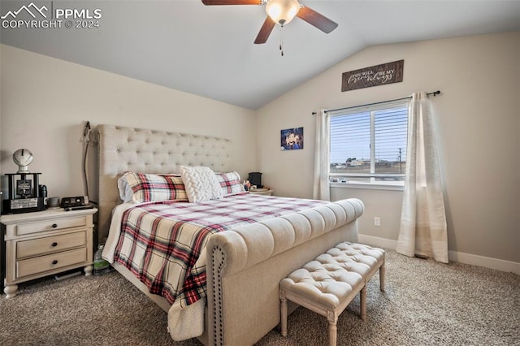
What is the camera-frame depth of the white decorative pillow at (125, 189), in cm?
256.1
